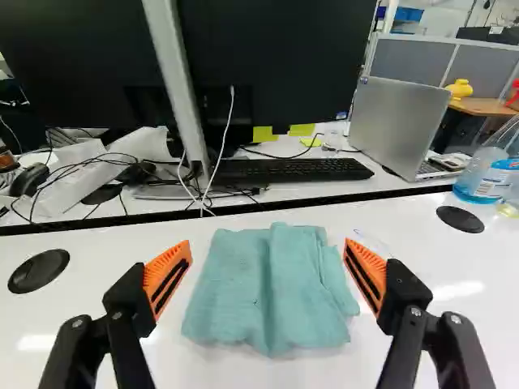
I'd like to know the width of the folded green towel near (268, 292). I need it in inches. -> 9.2 in
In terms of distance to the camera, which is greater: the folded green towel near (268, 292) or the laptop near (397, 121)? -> The laptop
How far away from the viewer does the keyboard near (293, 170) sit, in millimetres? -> 526 mm
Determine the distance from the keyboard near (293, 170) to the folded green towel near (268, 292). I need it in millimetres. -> 338 mm
